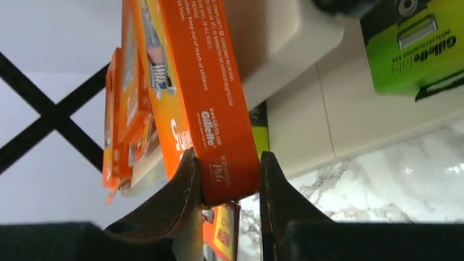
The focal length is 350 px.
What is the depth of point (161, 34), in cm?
13.4
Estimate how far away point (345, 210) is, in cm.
43.1
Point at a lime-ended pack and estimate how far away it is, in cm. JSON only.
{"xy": [455, 22], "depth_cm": 23.3}
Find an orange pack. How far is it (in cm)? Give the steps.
Pixel: (118, 170)
Endpoints: (117, 48), (117, 188)
Size in the image = 188 − 48 = 140 px
Real size ≈ 18.5 cm
Distance from the camera = focal length × real size ÷ size in the image = 350 × 18.5 ÷ 140 = 46.2 cm
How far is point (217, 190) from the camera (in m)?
0.12
